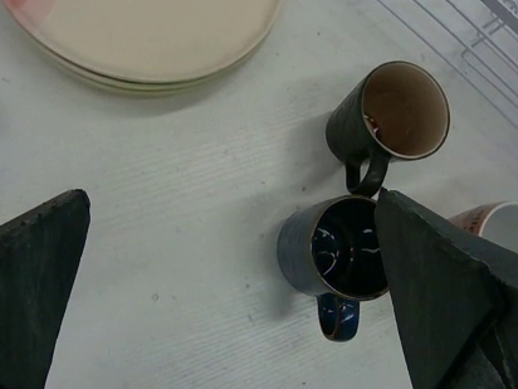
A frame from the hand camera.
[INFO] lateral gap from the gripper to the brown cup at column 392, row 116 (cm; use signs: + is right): +11.7
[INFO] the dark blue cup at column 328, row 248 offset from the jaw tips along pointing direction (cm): 9.1
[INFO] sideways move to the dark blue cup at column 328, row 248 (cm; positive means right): +6.0
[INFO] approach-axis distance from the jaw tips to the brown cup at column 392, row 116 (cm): 18.7
